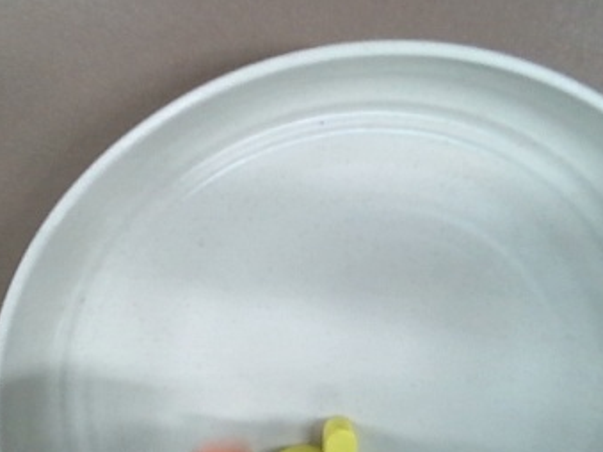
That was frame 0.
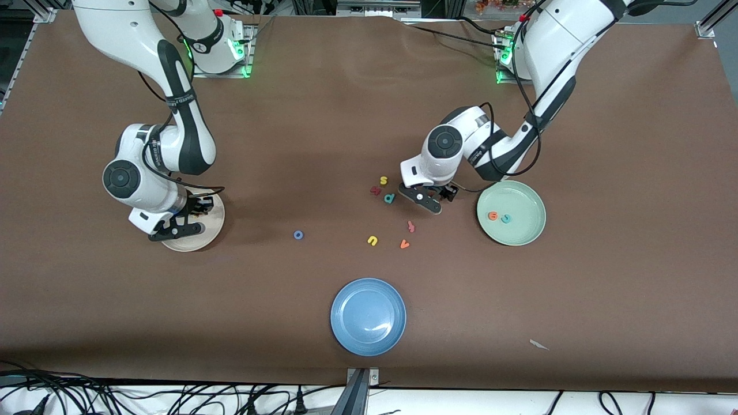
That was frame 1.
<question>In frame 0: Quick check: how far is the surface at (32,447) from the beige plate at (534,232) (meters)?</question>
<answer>0.145 m</answer>
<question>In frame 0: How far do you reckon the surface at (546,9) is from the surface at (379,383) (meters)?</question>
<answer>0.107 m</answer>
